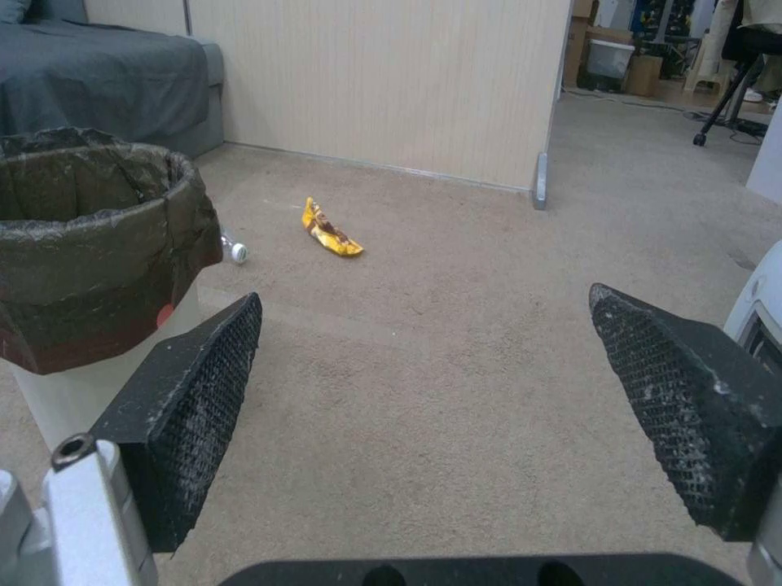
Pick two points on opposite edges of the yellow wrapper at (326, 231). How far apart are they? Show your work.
Actual span ≈ 17.5 cm
Edges: (304, 210), (351, 255)
Span in pixels = sqrt((351 - 304)^2 + (255 - 210)^2) = 65 px
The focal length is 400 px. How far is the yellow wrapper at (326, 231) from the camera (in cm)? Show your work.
Depth = focal length * actual span / span in pixels = 400 * 17.5 / 65 = 107.7 cm
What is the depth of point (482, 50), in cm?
128.3
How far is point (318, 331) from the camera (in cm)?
77.5
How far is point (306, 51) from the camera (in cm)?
142.5
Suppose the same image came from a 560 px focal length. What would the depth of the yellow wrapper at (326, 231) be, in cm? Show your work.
Depth = focal length * actual span / span in pixels = 560 * 17.5 / 65 = 150.8 cm
